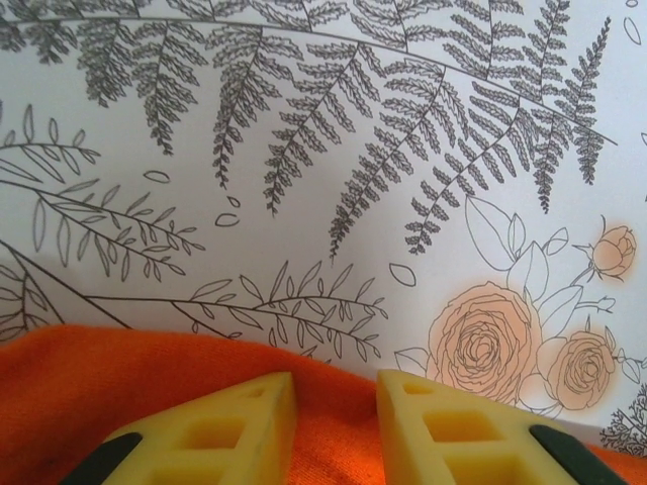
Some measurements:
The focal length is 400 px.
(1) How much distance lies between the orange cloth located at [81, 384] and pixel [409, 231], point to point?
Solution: Somewhere around 79 millimetres.
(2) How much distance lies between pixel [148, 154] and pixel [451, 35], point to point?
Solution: Somewhere around 80 millimetres.
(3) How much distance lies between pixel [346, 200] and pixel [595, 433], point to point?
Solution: Somewhere around 118 millimetres.
